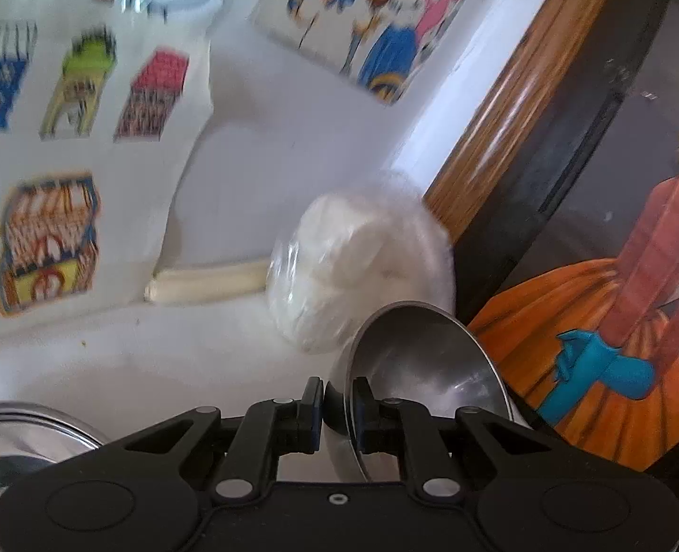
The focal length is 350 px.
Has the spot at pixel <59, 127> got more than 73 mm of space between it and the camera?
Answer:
yes
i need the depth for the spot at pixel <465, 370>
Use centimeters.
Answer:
19.2
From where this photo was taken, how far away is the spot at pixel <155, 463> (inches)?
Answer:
2.4
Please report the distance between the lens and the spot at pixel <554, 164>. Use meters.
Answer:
0.550
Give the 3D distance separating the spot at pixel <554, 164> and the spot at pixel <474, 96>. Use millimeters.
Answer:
255
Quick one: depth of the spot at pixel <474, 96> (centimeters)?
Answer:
41.8
